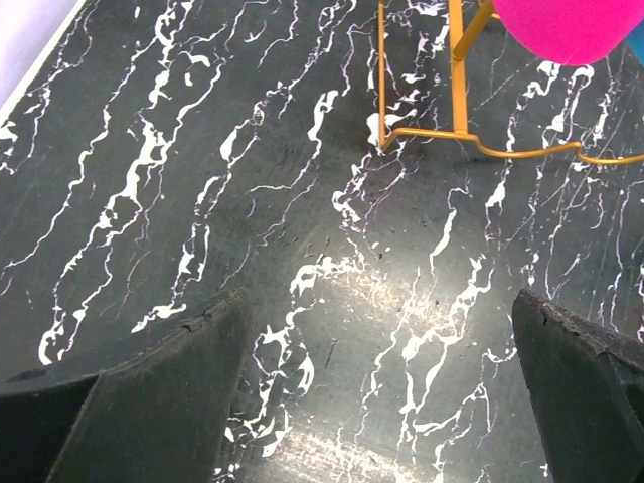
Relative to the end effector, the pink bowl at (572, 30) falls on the right.
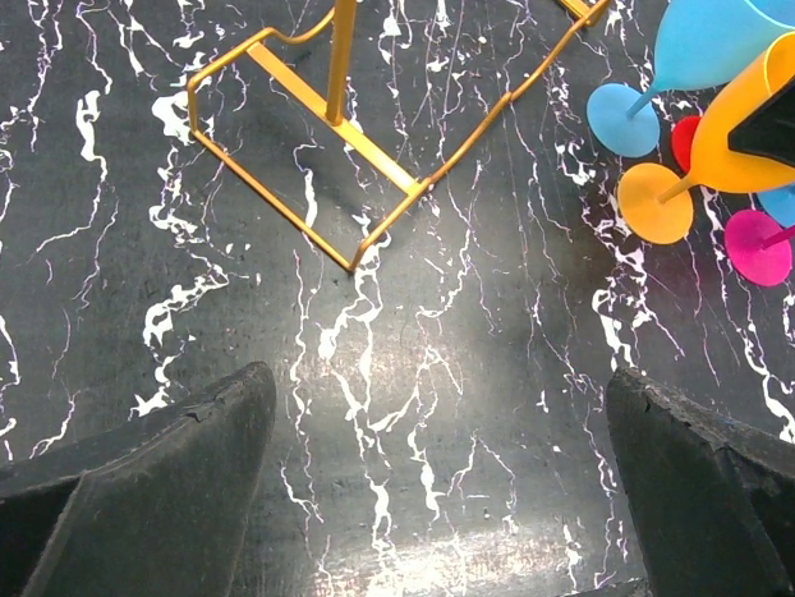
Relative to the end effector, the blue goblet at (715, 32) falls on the right.
